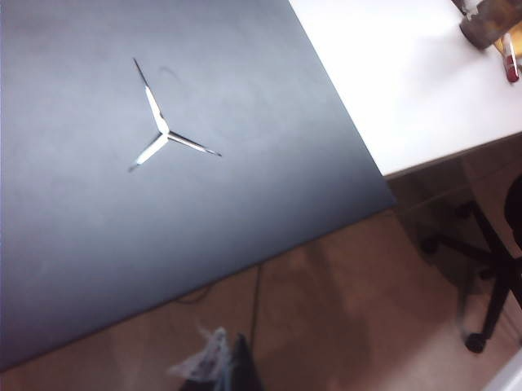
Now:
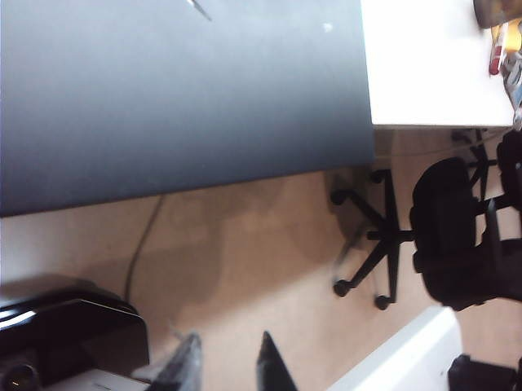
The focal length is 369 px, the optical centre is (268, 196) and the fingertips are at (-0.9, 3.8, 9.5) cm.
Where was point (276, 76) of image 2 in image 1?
[282, 172]
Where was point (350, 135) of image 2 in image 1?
[362, 190]
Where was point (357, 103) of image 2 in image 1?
[360, 165]
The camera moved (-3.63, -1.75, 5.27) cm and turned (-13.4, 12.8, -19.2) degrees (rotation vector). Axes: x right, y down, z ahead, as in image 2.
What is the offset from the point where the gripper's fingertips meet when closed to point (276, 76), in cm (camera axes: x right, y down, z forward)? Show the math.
Same point in image 1: (282, 172)
Lens distortion: small
With the camera's turn undone = (282, 172) rotated by (13.4, -12.8, 19.2) degrees = (221, 75)
Disparity in x = 221 - 276 = -55 px
Pixels from centre = 221 - 268 = -47 px
Depth = (focal length × move right - pixels from centre × move ahead) / disparity = (369 × (-3.63) - (-47) × 5.27) / (-55) = (-1339.47 - (-247.69)) / (-55) = -1091.78 / (-55) = 19.9 cm
Right of the camera = (x - centre x) × depth / focal length = (276 - 268) × 19.9 / 369 = 0.4 cm
Down from the camera = (y - centre y) × depth / focal length = (76 - 196) × 19.9 / 369 = -6.5 cm
From the fingertips = (right, down, depth) - fingertips = (0.4, -6.5, 19.9) - (-0.9, 3.8, 9.5) = (1.3, -10.3, 10.4) cm
Between the fingers? no
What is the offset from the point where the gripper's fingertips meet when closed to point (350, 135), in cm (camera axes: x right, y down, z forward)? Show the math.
Same point in image 1: (362, 190)
Lens distortion: small
With the camera's turn undone = (362, 190) rotated by (13.4, -12.8, 19.2) degrees = (291, 122)
Disparity in x = 291 - 350 = -59 px
Pixels from centre = 291 - 268 = 23 px
Depth = (focal length × move right - pixels from centre × move ahead) / disparity = (369 × (-3.63) - 23 × 5.27) / (-59) = (-1339.47 - 121.21) / (-59) = -1460.68 / (-59) = 24.8 cm
Right of the camera = (x - centre x) × depth / focal length = (350 - 268) × 24.8 / 369 = 5.5 cm
Down from the camera = (y - centre y) × depth / focal length = (135 - 196) × 24.8 / 369 = -4.1 cm
From the fingertips = (right, down, depth) - fingertips = (5.5, -4.1, 24.8) - (-0.9, 3.8, 9.5) = (6.4, -7.9, 15.3) cm
Between the fingers? no
